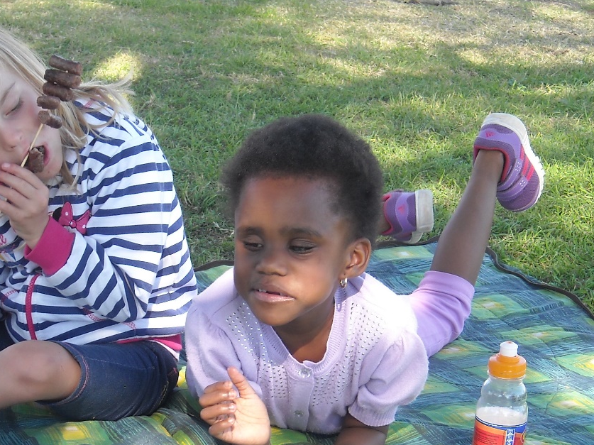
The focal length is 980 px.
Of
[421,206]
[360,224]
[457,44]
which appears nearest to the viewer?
[360,224]

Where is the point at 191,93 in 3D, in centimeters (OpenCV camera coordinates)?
(-55, -68, 518)

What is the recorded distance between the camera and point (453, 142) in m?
4.78

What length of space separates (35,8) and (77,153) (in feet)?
13.6

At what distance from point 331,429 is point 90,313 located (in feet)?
2.36

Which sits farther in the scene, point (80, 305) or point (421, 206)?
point (421, 206)

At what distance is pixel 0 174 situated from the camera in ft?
7.66

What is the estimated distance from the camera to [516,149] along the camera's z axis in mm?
3179

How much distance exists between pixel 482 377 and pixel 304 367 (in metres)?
0.82

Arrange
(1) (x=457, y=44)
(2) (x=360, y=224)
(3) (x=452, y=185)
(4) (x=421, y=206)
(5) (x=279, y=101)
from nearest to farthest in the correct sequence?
1. (2) (x=360, y=224)
2. (4) (x=421, y=206)
3. (3) (x=452, y=185)
4. (5) (x=279, y=101)
5. (1) (x=457, y=44)

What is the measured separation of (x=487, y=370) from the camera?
2.98 m

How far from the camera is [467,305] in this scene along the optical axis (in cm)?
302

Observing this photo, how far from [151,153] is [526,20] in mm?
4789

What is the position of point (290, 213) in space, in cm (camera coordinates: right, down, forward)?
(-1, -2, 217)

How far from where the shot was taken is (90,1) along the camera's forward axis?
669 centimetres

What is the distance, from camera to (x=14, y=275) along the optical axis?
2.74 metres

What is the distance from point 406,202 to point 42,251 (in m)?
1.19

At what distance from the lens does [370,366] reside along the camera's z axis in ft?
7.90

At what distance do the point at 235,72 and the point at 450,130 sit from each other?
4.31 feet

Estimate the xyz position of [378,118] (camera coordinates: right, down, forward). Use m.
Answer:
(0.41, -0.53, 5.02)

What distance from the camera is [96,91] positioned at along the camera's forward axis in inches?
107

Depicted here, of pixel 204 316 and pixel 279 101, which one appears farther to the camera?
pixel 279 101

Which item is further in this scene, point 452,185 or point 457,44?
point 457,44
